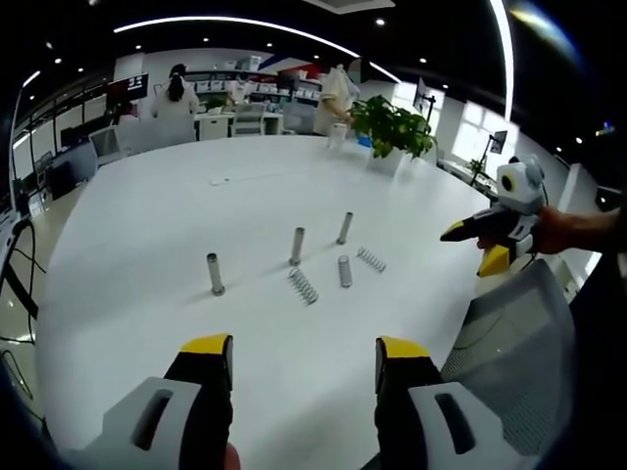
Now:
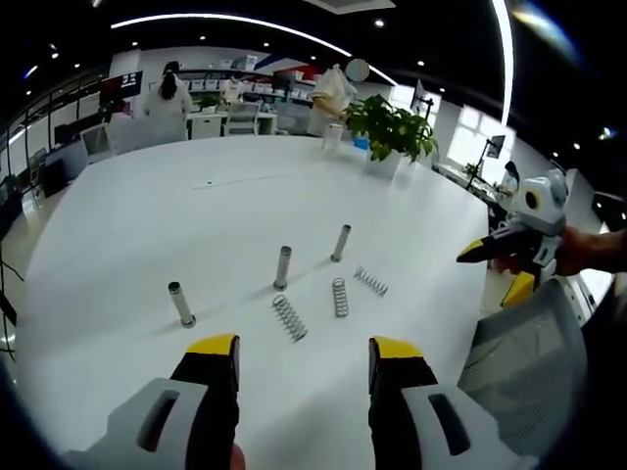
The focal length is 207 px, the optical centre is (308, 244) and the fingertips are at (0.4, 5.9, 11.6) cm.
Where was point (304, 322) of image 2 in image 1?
[315, 290]
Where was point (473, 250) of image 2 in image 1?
[455, 229]
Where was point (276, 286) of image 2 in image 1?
[291, 262]
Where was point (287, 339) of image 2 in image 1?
[301, 303]
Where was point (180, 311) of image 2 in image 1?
[213, 280]
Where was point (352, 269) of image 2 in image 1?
[354, 250]
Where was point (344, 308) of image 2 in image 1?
[348, 280]
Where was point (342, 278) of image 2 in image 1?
[346, 256]
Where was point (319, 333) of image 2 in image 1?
[328, 299]
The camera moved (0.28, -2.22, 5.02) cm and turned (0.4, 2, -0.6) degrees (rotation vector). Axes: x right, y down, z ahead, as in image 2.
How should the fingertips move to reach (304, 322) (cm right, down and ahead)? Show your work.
Same point in image 1: (315, 290)
Lens distortion: too large to triangulate
Estimated depth ≈ 21.2 cm
Right of the camera ≈ -0.4 cm
Down from the camera ≈ 8.5 cm
From the fingertips = (right, down, depth) - fingertips = (-0.4, 8.5, 21.2) - (0.4, 5.9, 11.6) = (-0.8, 2.6, 9.6) cm
Between the fingers? no
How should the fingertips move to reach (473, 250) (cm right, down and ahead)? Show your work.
Same point in image 1: (455, 229)
Lens distortion: too large to triangulate
Estimated depth ≈ 21.7 cm
Right of the camera ≈ 22.7 cm
Down from the camera ≈ 0.8 cm
From the fingertips = (right, down, depth) - fingertips = (22.7, 0.8, 21.7) - (0.4, 5.9, 11.6) = (22.3, -5.1, 10.1) cm
Between the fingers? no
